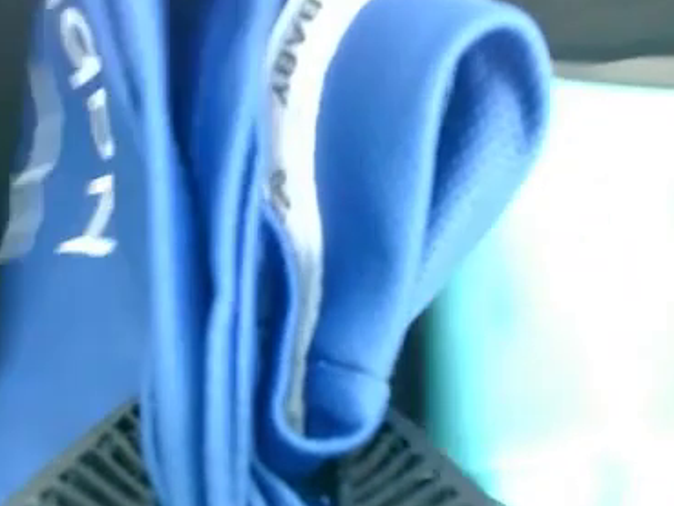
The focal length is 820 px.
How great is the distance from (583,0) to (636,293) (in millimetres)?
90

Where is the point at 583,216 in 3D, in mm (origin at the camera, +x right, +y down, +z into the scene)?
(68, -10, 232)

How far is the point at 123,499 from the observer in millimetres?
101

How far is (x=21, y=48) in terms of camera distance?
248 mm

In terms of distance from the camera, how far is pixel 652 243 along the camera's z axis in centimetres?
23.3

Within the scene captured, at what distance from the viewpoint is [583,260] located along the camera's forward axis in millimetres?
230

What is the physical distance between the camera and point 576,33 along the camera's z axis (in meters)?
0.252

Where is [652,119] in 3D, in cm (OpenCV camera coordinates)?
(8.9, -3.8, 23.8)

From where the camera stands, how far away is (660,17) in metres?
0.252

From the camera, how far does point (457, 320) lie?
226 mm

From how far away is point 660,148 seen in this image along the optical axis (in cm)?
23.7
